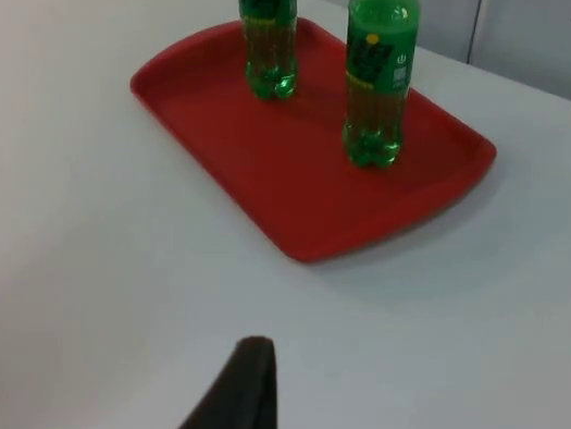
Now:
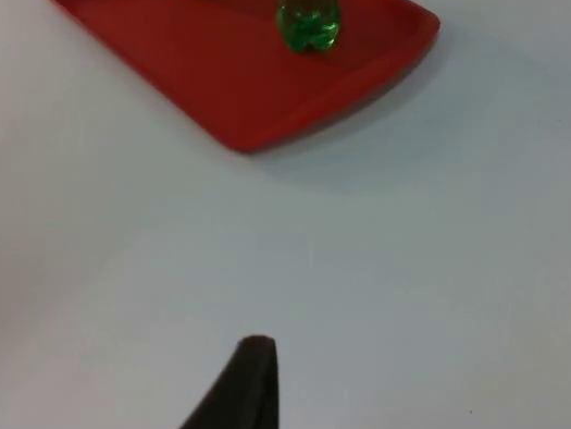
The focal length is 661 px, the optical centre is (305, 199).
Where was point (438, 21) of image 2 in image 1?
[495, 150]
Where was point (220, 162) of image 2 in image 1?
[278, 269]
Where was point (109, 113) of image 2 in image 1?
[180, 211]
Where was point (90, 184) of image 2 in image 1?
[157, 279]
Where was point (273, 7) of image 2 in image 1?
[339, 120]
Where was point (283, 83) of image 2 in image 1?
[343, 196]
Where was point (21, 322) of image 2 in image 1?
[81, 412]
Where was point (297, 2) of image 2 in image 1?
[363, 124]
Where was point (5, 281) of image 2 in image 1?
[71, 368]
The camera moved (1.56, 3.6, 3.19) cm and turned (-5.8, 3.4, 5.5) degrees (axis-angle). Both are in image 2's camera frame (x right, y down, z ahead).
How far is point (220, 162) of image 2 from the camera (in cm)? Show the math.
In image 1: (278, 269)
Lens distortion: small
With the camera's turn undone = (278, 269) rotated by (5.8, -3.4, -5.5) degrees = (242, 206)
Shift in y = 206 - 162 = 44 px
Pixels from centre = 206 - 199 = 7 px
Depth = (focal length × move down - pixels from centre × move ahead) / shift = (661 × 3.6 - 7 × 3.19) / 44 = (2379.6 - 22.33) / 44 = 2357.27 / 44 = 53.6 cm
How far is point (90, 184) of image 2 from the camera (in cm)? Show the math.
In image 1: (157, 279)
Lens distortion: small
With the camera's turn undone = (157, 279) rotated by (5.8, -3.4, -5.5) degrees = (122, 228)
Shift in y = 228 - 184 = 44 px
Pixels from centre = 228 - 199 = 29 px
Depth = (focal length × move down - pixels from centre × move ahead) / shift = (661 × 3.6 - 29 × 3.19) / 44 = (2379.6 - 92.51) / 44 = 2287.09 / 44 = 52.0 cm
